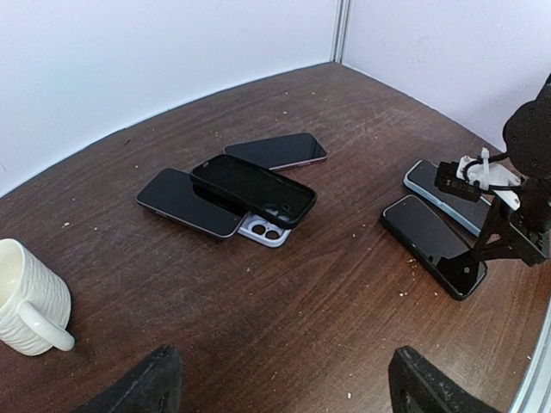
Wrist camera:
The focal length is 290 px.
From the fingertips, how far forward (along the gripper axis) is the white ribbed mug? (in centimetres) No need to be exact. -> Roughly 8 cm.
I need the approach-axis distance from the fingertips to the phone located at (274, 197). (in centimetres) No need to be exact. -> Roughly 26 cm.
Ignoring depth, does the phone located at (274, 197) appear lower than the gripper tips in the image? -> No.
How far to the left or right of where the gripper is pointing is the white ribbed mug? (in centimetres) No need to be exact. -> 23 cm to the left.
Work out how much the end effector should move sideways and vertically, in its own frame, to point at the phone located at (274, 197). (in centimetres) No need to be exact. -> 1 cm to the left, 3 cm down.
